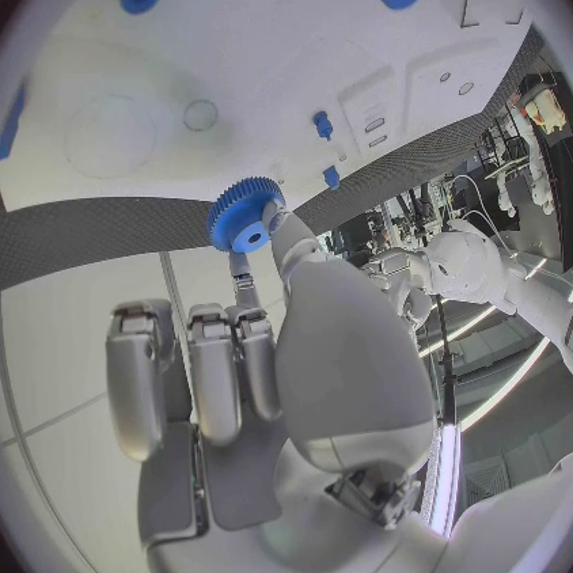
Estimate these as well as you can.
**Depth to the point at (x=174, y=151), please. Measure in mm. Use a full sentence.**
The distance between the lens and the point at (x=174, y=151) is 115 millimetres.

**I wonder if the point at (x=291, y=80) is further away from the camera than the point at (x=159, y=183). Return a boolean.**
False

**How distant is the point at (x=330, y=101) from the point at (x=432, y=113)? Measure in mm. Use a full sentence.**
Between the point at (x=432, y=113) and the point at (x=330, y=101), the distance is 155 millimetres.

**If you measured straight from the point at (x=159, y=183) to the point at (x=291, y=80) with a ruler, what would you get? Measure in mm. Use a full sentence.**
The distance of the point at (x=159, y=183) from the point at (x=291, y=80) is about 135 millimetres.

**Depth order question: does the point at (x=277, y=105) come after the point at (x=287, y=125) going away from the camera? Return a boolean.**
False

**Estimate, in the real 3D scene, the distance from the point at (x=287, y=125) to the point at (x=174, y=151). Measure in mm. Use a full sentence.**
Measured point to point, the point at (x=287, y=125) and the point at (x=174, y=151) are 98 millimetres apart.

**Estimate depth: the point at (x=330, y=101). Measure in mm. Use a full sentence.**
From where the picture was taken, the point at (x=330, y=101) is about 125 millimetres away.

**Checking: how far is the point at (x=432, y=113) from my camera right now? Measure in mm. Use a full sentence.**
The point at (x=432, y=113) lies at roughly 146 millimetres from the camera.

